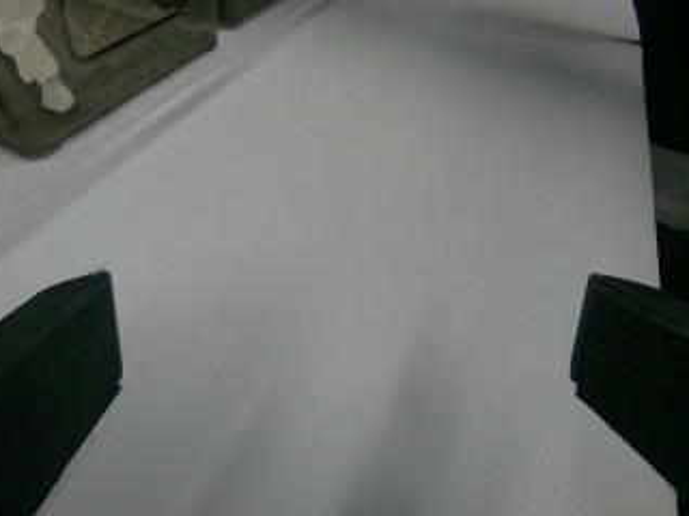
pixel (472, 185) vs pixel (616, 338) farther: pixel (472, 185)
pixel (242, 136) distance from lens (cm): 23.4
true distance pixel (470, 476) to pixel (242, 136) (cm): 18.0
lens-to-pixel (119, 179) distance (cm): 19.9
